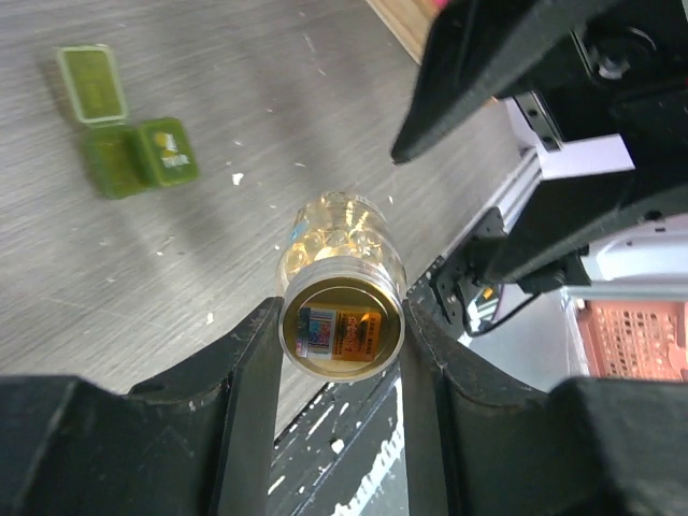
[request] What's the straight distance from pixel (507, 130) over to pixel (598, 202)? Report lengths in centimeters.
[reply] ~50.4 cm
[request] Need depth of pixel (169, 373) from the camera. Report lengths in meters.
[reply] It's about 0.078 m away.
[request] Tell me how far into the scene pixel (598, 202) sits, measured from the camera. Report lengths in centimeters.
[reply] Roughly 21.5 cm from the viewpoint.
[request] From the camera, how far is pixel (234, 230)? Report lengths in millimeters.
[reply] Its depth is about 317 mm.
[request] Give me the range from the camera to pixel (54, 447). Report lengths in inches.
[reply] About 1.2 in.
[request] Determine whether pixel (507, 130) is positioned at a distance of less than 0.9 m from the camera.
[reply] yes
